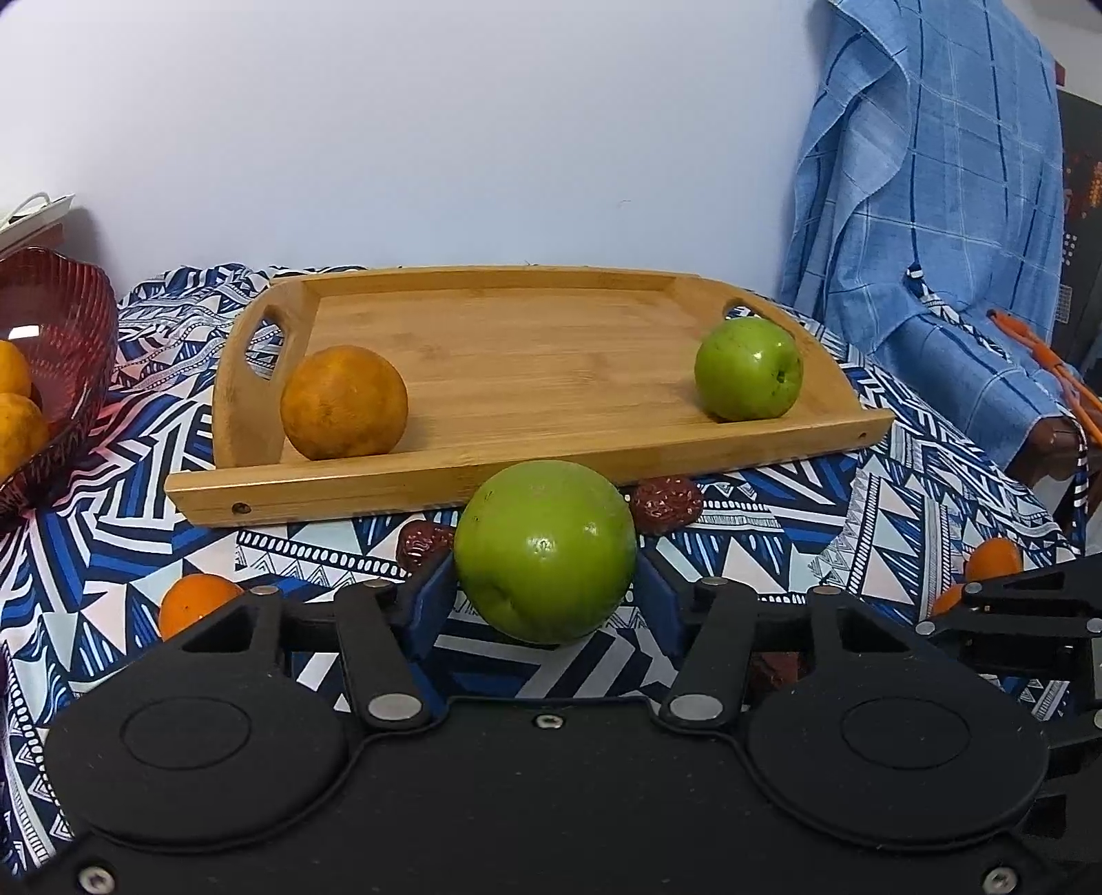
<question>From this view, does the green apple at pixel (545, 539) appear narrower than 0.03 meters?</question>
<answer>No</answer>
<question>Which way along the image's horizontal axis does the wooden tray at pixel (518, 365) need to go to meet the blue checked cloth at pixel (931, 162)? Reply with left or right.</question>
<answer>Right</answer>
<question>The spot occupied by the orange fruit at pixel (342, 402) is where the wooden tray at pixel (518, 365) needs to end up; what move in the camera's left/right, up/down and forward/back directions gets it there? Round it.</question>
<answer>Left by 0.06 meters, down by 0.03 meters, back by 0.12 meters</answer>
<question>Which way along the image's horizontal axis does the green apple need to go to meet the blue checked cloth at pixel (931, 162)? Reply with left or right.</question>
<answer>Right</answer>
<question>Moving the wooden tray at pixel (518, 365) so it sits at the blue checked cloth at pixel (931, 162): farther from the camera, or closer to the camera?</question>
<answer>Farther</answer>
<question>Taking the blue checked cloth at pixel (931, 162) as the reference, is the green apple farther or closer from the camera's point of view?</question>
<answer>Closer</answer>
